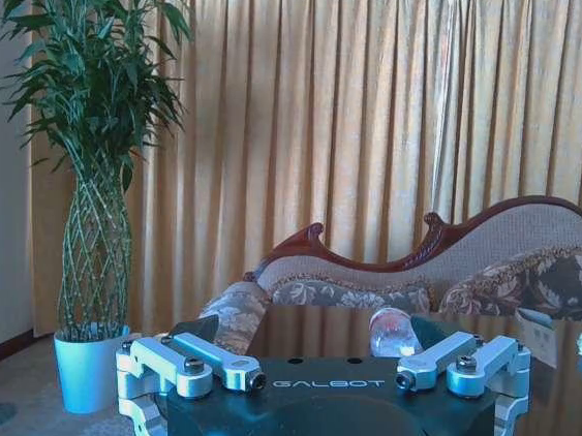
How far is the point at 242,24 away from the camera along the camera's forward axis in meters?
2.470

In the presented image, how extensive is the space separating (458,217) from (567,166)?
2.405ft

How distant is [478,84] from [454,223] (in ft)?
2.796

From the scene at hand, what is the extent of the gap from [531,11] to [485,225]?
4.749 ft

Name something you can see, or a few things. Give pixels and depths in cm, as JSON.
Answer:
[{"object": "bottle", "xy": [394, 332], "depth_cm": 51.9}]

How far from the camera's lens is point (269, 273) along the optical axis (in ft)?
6.354

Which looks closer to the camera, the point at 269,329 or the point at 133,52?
the point at 269,329

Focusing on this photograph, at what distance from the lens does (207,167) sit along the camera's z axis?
2.532 meters

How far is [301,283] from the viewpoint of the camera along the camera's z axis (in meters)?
1.729

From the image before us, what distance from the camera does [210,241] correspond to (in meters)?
2.576

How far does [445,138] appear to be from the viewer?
2.438m

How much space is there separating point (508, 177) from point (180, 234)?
6.692 feet

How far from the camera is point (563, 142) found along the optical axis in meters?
2.434

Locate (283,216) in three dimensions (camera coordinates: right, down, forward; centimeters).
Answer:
(-4.5, -0.9, 253.3)

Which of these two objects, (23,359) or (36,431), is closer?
(36,431)

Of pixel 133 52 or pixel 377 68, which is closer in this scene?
pixel 133 52

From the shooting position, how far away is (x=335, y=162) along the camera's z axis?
2.488 meters

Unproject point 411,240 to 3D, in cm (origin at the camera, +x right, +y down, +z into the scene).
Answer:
(73.2, 13.5, 245.4)
